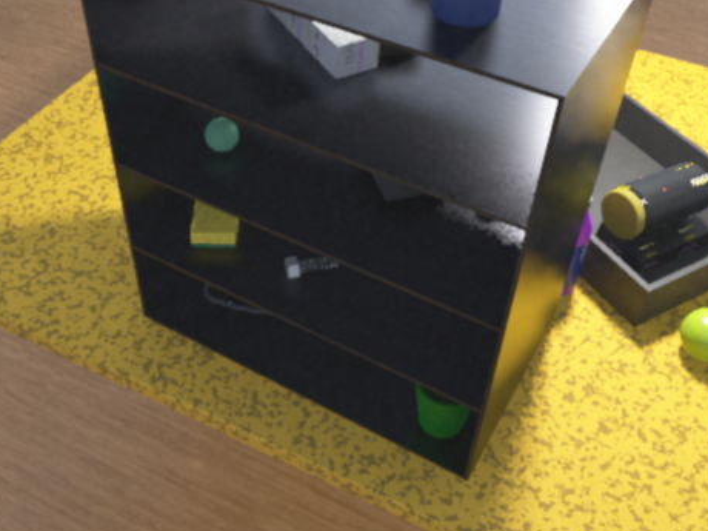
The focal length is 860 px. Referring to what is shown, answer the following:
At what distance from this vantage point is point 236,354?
45.41 inches

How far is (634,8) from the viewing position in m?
0.789

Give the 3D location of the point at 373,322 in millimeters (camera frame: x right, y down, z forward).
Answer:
(22, 67, 1024)

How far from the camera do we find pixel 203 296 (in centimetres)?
122.3

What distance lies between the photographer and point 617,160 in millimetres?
1478

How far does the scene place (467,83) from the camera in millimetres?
895

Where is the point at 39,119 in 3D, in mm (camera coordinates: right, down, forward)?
(-560, -260, 1502)

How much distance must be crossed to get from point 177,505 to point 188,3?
3.810 ft

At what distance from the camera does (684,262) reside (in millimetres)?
1314

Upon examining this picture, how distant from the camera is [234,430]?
1087mm

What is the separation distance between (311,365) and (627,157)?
0.699 m

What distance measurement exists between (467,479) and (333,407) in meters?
0.188

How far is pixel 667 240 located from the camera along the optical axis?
128.7 cm
